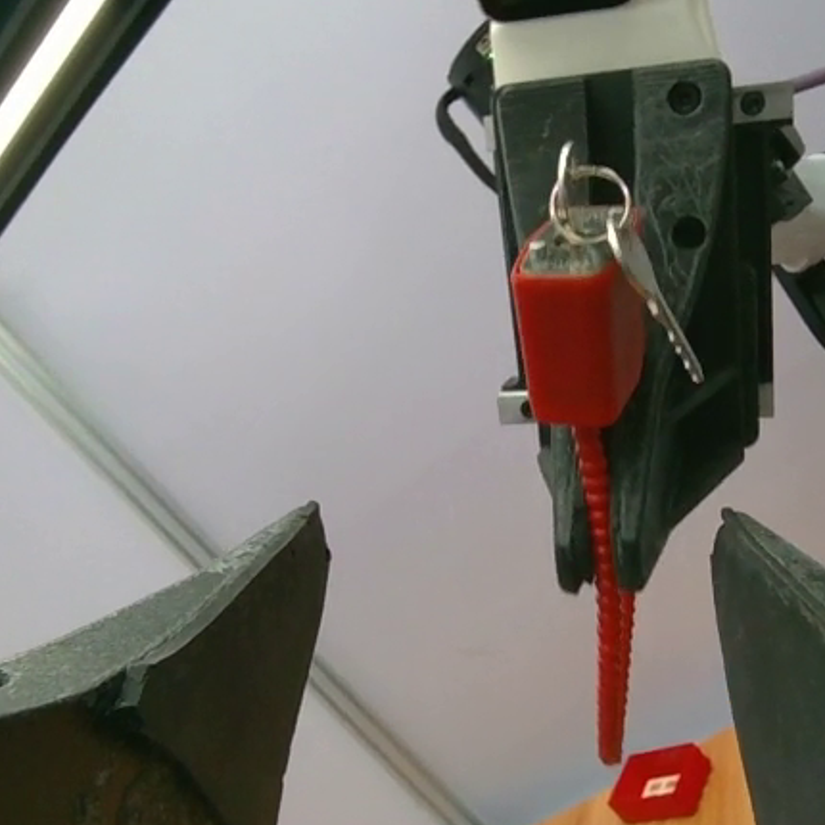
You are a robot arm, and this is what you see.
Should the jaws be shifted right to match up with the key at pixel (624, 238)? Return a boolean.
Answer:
True
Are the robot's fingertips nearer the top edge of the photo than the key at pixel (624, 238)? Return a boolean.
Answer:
False
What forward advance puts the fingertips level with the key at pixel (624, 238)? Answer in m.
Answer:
0.035
